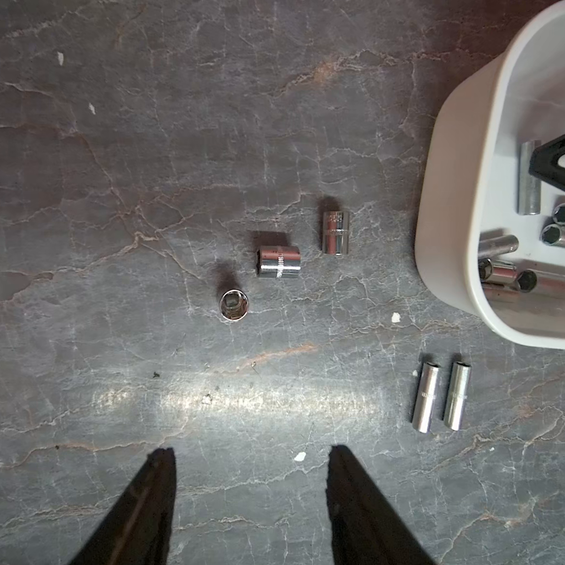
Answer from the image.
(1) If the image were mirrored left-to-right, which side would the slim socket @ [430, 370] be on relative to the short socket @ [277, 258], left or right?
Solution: left
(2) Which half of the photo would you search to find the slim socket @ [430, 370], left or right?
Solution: right
